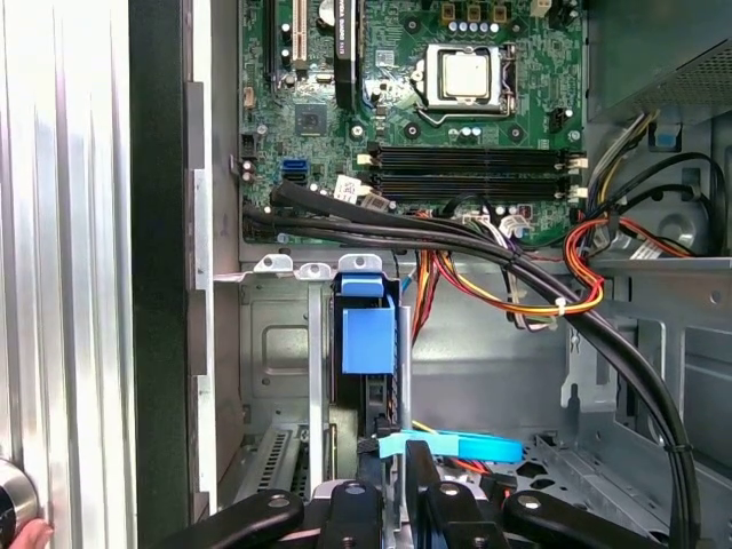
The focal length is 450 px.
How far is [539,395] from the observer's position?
1.144ft

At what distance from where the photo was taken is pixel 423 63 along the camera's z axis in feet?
1.046

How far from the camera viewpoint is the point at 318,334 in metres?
0.184

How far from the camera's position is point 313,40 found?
0.315 metres

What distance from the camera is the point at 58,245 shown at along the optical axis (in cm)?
32.6

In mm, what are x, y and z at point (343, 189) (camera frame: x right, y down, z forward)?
(-13, -51, 252)

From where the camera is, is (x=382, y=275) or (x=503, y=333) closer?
(x=382, y=275)

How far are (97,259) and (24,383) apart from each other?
0.107 meters

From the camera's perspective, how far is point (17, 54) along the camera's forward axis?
321 millimetres

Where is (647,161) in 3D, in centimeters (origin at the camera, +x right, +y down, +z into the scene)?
(21.3, -9.0, 33.8)

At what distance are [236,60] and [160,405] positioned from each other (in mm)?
245

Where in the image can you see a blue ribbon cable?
(458, 444)

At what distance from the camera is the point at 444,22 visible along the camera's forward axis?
0.317 meters

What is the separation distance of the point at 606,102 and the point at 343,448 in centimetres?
29.3

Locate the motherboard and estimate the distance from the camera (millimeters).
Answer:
[400, 103], 320 millimeters

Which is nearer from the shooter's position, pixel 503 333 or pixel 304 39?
pixel 304 39

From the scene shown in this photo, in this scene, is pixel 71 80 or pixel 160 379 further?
pixel 71 80

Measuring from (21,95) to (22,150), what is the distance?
0.039 m

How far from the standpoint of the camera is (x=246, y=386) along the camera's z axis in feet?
1.082
